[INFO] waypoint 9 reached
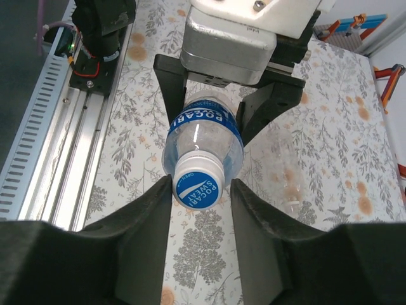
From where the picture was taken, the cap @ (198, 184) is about 14.1 cm away.
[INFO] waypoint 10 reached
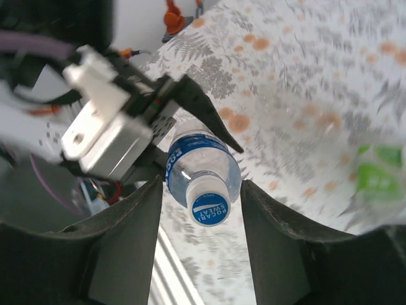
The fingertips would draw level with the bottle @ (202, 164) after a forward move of 3.9 cm.
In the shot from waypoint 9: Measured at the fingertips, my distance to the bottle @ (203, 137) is 3.5 cm.
